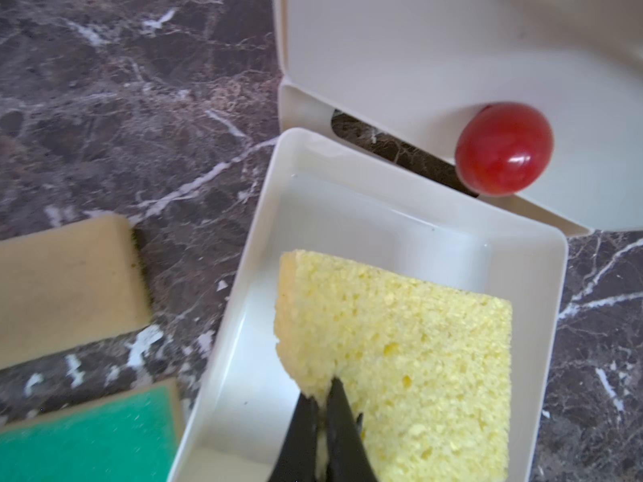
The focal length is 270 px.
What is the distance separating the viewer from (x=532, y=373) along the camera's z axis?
0.17 m

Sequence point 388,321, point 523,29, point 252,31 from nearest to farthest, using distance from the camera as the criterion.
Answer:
point 523,29 < point 388,321 < point 252,31

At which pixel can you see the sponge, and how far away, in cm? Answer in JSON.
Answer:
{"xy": [404, 354], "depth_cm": 10.1}

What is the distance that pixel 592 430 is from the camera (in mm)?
222

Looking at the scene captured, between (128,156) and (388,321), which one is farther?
(128,156)

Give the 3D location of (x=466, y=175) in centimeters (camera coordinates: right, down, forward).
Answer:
(5.4, -2.3, 10.1)

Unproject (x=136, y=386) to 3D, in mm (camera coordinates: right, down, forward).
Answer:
(-126, 93, 184)

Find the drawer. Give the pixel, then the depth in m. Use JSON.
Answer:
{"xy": [425, 190], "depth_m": 0.165}

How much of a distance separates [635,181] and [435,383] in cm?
10.5

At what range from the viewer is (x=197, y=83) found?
20.5cm

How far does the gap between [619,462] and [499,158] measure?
302mm

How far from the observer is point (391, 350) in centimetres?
9.9

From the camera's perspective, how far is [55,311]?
164 mm

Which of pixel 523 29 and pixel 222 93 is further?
pixel 222 93

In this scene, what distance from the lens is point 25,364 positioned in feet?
0.58

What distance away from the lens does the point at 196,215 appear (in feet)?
0.65

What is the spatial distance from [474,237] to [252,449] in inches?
8.74

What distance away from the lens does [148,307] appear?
18.5cm

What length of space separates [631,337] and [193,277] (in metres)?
0.37
